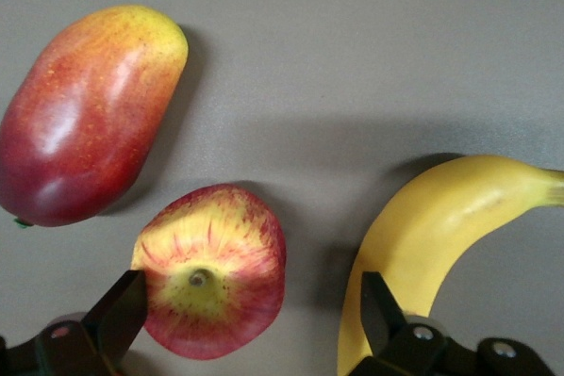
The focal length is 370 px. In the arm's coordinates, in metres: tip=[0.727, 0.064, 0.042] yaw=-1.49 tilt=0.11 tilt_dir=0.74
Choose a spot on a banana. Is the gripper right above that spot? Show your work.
Banana: at (434, 244)
Spot straight below the gripper: (253, 291)
Gap right in the picture: about 0.082 m
Gap up in the picture: about 0.019 m
Picture right, in the arm's axes = (cos(yaw), sin(yaw)) = (cos(-1.49), sin(-1.49)) = (0.081, -0.997)
Picture up, in the arm's axes = (-sin(yaw), cos(yaw)) = (0.997, 0.081)
Move = gap right * picture right + gap up * picture up = 0.082 * (0.081, -0.997) + 0.019 * (0.997, 0.081) = (0.026, -0.080) m
Goal = tip + move = (0.727, 0.064) + (0.026, -0.080) = (0.753, -0.016) m
Length of the move = sqrt(0.026^2 + (-0.080)^2) = 0.084 m
Lined up (within 0.02 m)? 0.084 >= 0.02, so no
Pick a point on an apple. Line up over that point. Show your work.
Apple: at (212, 270)
Spot straight below the gripper: (253, 291)
Gap right in the picture: about -0.014 m
Gap up in the picture: about 0.016 m
Picture right, in the arm's axes = (cos(yaw), sin(yaw)) = (cos(-1.49), sin(-1.49)) = (0.081, -0.997)
Picture up, in the arm's axes = (-sin(yaw), cos(yaw)) = (0.997, 0.081)
Move = gap right * picture right + gap up * picture up = -0.014 * (0.081, -0.997) + 0.016 * (0.997, 0.081) = (0.015, 0.015) m
Goal = tip + move = (0.727, 0.064) + (0.015, 0.015) = (0.742, 0.079) m
Length of the move = sqrt(0.015^2 + 0.015^2) = 0.021 m
Lined up before moving (within 0.02 m)? 0.021 >= 0.02, so no
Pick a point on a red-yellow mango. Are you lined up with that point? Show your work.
Red-yellow mango: at (85, 112)
Spot straight below the gripper: (253, 291)
Gap right in the picture: about -0.070 m
Gap up in the picture: about 0.082 m
Picture right, in the arm's axes = (cos(yaw), sin(yaw)) = (cos(-1.49), sin(-1.49)) = (0.081, -0.997)
Picture up, in the arm's axes = (-sin(yaw), cos(yaw)) = (0.997, 0.081)
Move = gap right * picture right + gap up * picture up = -0.070 * (0.081, -0.997) + 0.082 * (0.997, 0.081) = (0.076, 0.076) m
Goal = tip + move = (0.727, 0.064) + (0.076, 0.076) = (0.803, 0.140) m
Length of the move = sqrt(0.076^2 + 0.076^2) = 0.107 m
Lined up (within 0.02 m)? 0.107 >= 0.02, so no
